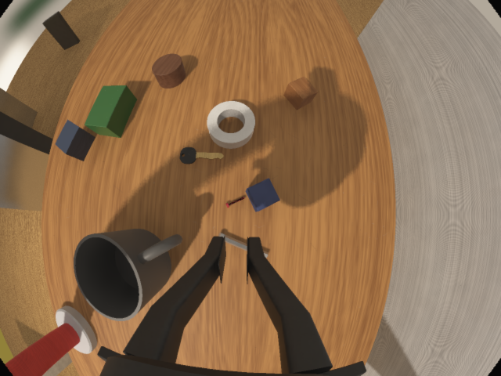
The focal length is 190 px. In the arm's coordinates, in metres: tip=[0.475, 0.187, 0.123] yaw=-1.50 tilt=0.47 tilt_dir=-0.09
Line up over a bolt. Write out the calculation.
Bolt: at (235, 201)
Where the gripper would land: (235, 234)
Gap right in the image ≈ -0.001 m
Gap up in the image ≈ 0.037 m
Image right, in the arm's axes = (cos(yaw), sin(yaw)) = (cos(-1.50), sin(-1.50)) = (0.071, -0.997)
Image up, in the arm's axes = (-sin(yaw), cos(yaw)) = (0.997, 0.071)
Move = gap right · image right + gap up · image up = -0.001 · (0.071, -0.997) + 0.037 · (0.997, 0.071) = (0.037, 0.004) m
Goal = tip + move = (0.475, 0.187) + (0.037, 0.004) = (0.512, 0.191) m
Length of the move = √(0.037² + 0.004²) = 0.037 m
Lined up to begin with (within 0.02 m)? 0.037 ≥ 0.02, so no
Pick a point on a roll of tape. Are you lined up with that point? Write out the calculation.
Roll of tape: at (228, 112)
Where the gripper would land: (235, 234)
Gap right in the image ≈ -0.012 m
Gap up in the image ≈ 0.143 m
Image right, in the arm's axes = (cos(yaw), sin(yaw)) = (cos(-1.50), sin(-1.50)) = (0.071, -0.997)
Image up, in the arm's axes = (-sin(yaw), cos(yaw)) = (0.997, 0.071)
Move = gap right · image right + gap up · image up = -0.012 · (0.071, -0.997) + 0.143 · (0.997, 0.071) = (0.142, 0.022) m
Goal = tip + move = (0.475, 0.187) + (0.142, 0.022) = (0.617, 0.209) m
Length of the move = √(0.142² + 0.022²) = 0.144 m
Lined up (within 0.02 m)? 0.144 ≥ 0.02, so no
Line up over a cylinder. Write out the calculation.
Cylinder: at (169, 70)
Where the gripper would land: (235, 234)
Gap right in the image ≈ -0.092 m
Gap up in the image ≈ 0.200 m
Image right, in the arm's axes = (cos(yaw), sin(yaw)) = (cos(-1.50), sin(-1.50)) = (0.071, -0.997)
Image up, in the arm's axes = (-sin(yaw), cos(yaw)) = (0.997, 0.071)
Move = gap right · image right + gap up · image up = -0.092 · (0.071, -0.997) + 0.200 · (0.997, 0.071) = (0.193, 0.106) m
Goal = tip + move = (0.475, 0.187) + (0.193, 0.106) = (0.668, 0.293) m
Length of the move = √(0.193² + 0.106²) = 0.220 m
Lined up to begin with (within 0.02 m)? 0.220 ≥ 0.02, so no
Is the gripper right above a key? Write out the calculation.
Key: at (194, 155)
Where the gripper would land: (235, 234)
Gap right in the image ≈ -0.050 m
Gap up in the image ≈ 0.090 m
Image right, in the arm's axes = (cos(yaw), sin(yaw)) = (cos(-1.50), sin(-1.50)) = (0.071, -0.997)
Image up, in the arm's axes = (-sin(yaw), cos(yaw)) = (0.997, 0.071)
Move = gap right · image right + gap up · image up = -0.050 · (0.071, -0.997) + 0.090 · (0.997, 0.071) = (0.086, 0.056) m
Goal = tip + move = (0.475, 0.187) + (0.086, 0.056) = (0.561, 0.243) m
Length of the move = √(0.086² + 0.056²) = 0.103 m
Lined up (within 0.02 m)? 0.103 ≥ 0.02, so no
